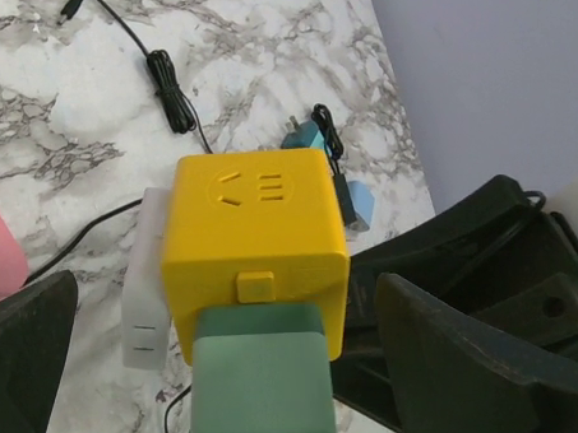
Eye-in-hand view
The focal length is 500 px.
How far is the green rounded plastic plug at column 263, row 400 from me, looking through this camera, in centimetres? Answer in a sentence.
The range from the camera to the green rounded plastic plug at column 263, row 400 is 14.0 centimetres.
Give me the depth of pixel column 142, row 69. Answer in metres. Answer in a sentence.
The range from the camera to pixel column 142, row 69 is 0.376 metres.
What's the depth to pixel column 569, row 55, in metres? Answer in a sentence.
Pixel column 569, row 55 is at a depth of 0.694 metres.
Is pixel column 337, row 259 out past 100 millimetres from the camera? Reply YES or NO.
YES
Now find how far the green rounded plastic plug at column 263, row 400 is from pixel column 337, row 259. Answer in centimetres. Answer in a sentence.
The segment joining pixel column 337, row 259 and the green rounded plastic plug at column 263, row 400 has a length of 4.6 centimetres.
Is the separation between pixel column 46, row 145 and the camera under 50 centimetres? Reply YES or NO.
YES
